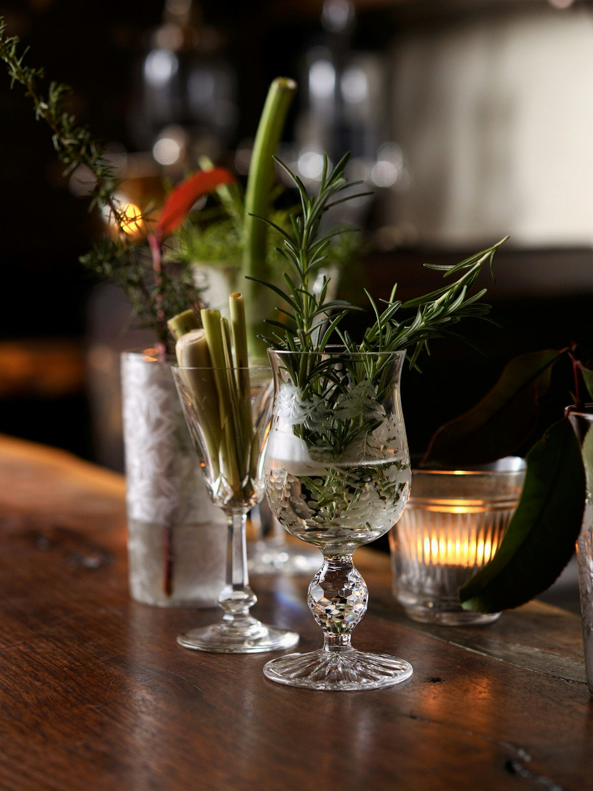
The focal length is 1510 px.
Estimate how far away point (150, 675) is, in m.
0.684
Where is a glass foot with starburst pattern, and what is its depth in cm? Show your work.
Location: (337, 670)
Edge pixels: (263, 670), (410, 670)
Apparent size = 410 - 263 = 147 px
Actual size ~ 6.6 cm
Depth = focal length * actual size / apparent size = 1510 * 6.6 / 147 = 67.8 cm
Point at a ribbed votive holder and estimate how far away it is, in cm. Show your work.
Location: (451, 537)
Edge pixels: (411, 618), (509, 456)
Apparent size = sqrt((509 - 411)**2 + (618 - 456)**2) = 189 px
Actual size ~ 9.5 cm
Depth = focal length * actual size / apparent size = 1510 * 9.5 / 189 = 75.9 cm
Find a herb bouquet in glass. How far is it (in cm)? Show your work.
Location: (343, 437)
Edge pixels: (331, 686), (343, 160)
Apparent size = sqrt((343 - 331)**2 + (686 - 160)**2) = 526 px
Actual size ~ 22.8 cm
Depth = focal length * actual size / apparent size = 1510 * 22.8 / 526 = 65.5 cm
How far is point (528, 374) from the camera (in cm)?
68.4
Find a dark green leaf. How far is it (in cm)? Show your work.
Location: (535, 527)
Edge pixels: (497, 611), (575, 435)
Apparent size = sqrt((575 - 497)**2 + (611 - 435)**2) = 193 px
Actual size ~ 8.2 cm
Depth = focal length * actual size / apparent size = 1510 * 8.2 / 193 = 64.2 cm
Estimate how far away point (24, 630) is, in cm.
75.6
